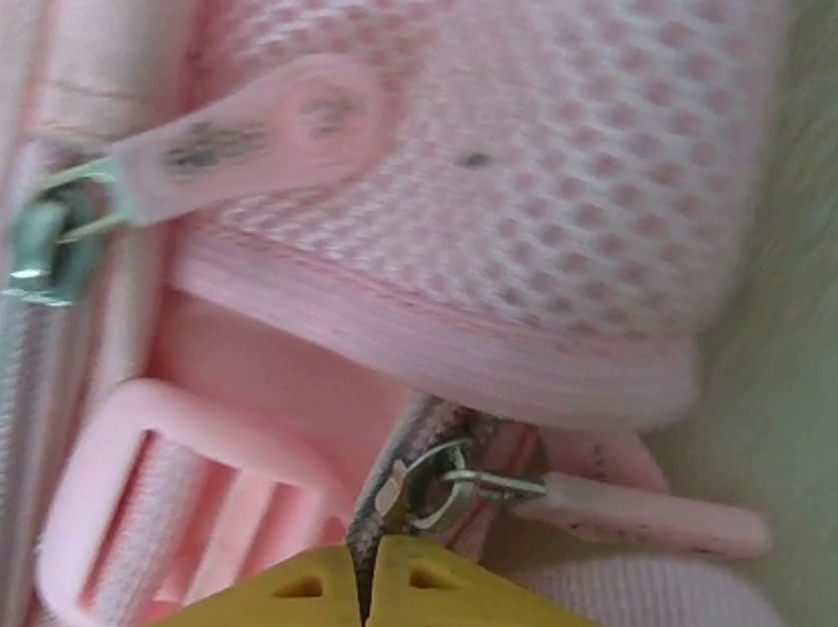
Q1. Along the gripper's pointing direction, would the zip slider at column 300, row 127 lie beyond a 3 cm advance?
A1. No.

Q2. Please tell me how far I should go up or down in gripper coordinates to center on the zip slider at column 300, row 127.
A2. Up by 5.1 cm.

